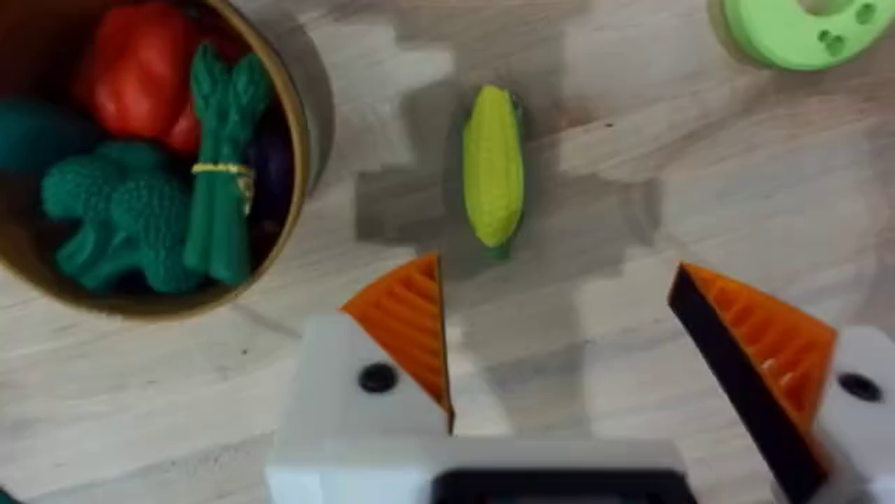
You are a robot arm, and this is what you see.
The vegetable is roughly 34 millimetres across.
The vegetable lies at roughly 271 millimetres from the camera.
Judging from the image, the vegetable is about 92 millimetres long.
